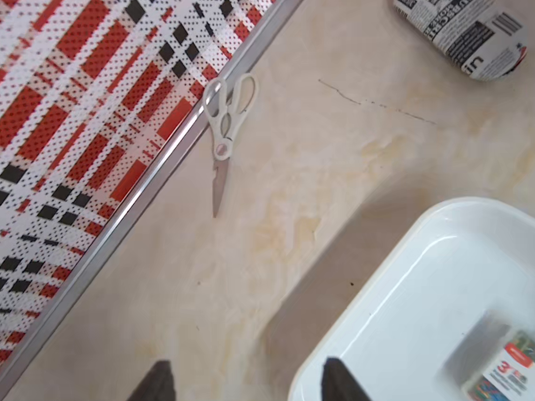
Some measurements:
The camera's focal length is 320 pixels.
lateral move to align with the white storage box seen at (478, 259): 8.2 inches to the right.
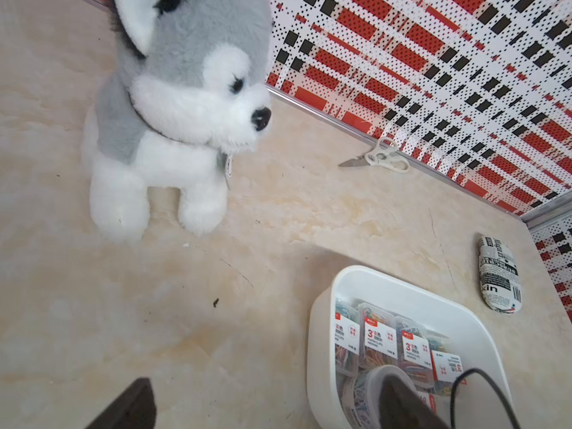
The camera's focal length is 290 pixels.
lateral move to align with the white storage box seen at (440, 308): 8.6 inches to the right.
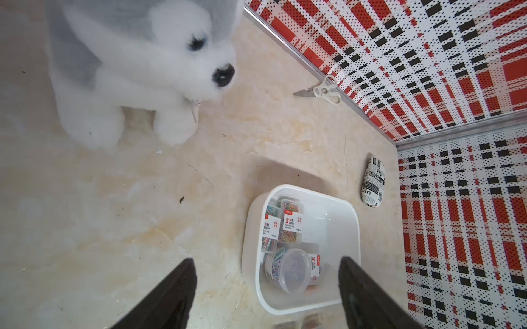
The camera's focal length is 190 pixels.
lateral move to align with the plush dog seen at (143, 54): 2.8 inches to the left.
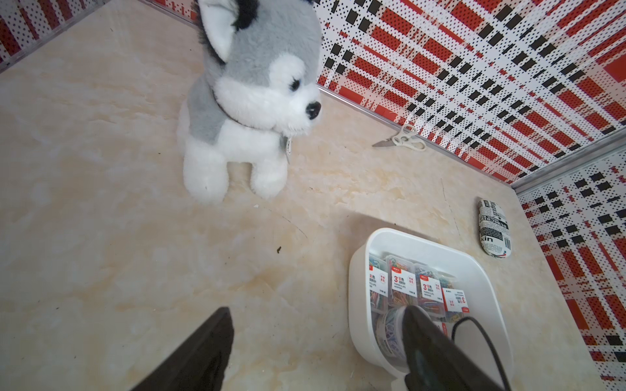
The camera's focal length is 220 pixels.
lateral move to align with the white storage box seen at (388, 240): 4.1 inches to the right.
